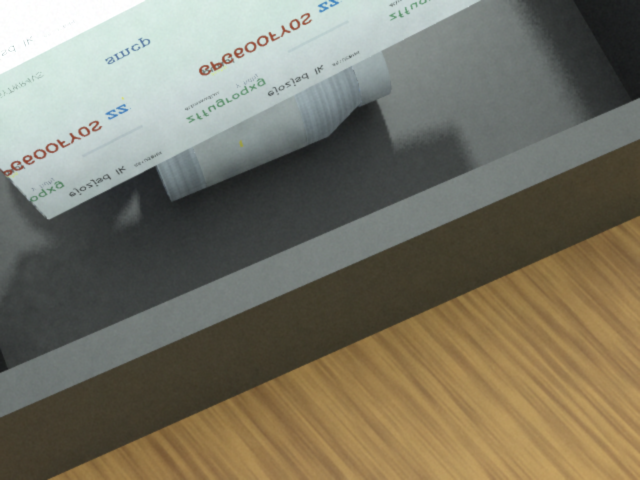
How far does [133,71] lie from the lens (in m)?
0.33

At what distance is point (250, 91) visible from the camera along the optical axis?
0.36m

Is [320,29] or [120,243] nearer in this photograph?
[320,29]

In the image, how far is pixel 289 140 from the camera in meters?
0.42

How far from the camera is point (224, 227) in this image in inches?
17.37

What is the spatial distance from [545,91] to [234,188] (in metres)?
0.14

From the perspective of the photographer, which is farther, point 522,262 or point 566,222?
point 522,262

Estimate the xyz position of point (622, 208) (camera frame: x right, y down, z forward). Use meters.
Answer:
(0.115, -0.012, 0.416)

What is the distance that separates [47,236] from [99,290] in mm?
32

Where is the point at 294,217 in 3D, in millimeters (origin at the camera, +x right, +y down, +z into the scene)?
(-10, -9, 443)

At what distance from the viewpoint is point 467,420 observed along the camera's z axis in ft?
1.38

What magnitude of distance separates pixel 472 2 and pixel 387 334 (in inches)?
5.35

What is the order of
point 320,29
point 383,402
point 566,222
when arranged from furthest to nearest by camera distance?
point 383,402 → point 566,222 → point 320,29

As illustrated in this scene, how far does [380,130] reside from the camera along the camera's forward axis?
1.490 ft

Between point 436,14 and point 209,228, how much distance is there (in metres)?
0.13

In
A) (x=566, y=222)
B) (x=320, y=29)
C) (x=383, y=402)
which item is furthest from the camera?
(x=383, y=402)

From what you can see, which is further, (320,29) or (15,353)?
(15,353)

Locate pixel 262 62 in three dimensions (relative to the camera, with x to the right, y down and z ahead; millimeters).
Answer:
(-18, -57, 350)

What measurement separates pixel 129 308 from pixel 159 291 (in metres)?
0.01

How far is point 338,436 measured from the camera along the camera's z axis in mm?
419

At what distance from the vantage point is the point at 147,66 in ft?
1.09

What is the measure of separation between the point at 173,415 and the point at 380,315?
85 millimetres

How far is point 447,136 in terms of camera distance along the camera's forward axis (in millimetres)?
454
